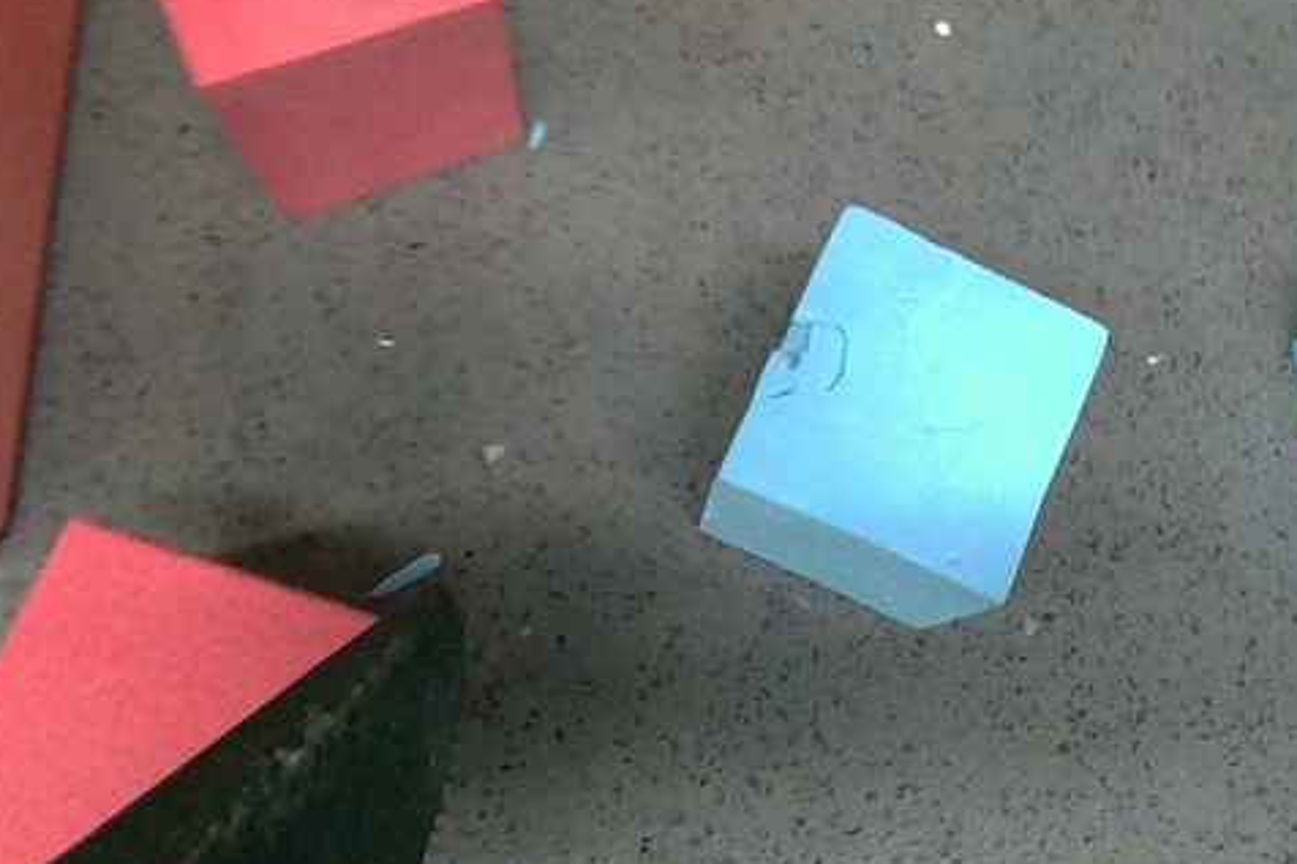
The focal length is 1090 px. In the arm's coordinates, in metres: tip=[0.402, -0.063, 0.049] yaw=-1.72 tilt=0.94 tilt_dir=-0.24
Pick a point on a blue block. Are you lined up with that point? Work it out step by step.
Blue block: pixel (914, 404)
Spot straight below the gripper: (758, 784)
Error right in the image ≈ 0.021 m
Error up in the image ≈ 0.063 m
Image right, in the arm's axes = (cos(yaw), sin(yaw)) = (cos(-1.72), sin(-1.72)) = (-0.149, -0.989)
Image up, in the arm's axes = (-sin(yaw), cos(yaw)) = (0.989, -0.149)
Move = error right × image right + error up × image up = 0.021 × (-0.149, -0.989) + 0.063 × (0.989, -0.149) = (0.059, -0.030) m
Goal = tip + move = (0.402, -0.063) + (0.059, -0.030) = (0.461, -0.093) m
Length of the move = √(0.059² + (-0.030)²) = 0.066 m
Lined up (within 0.02 m)? 0.066 ≥ 0.02, so no
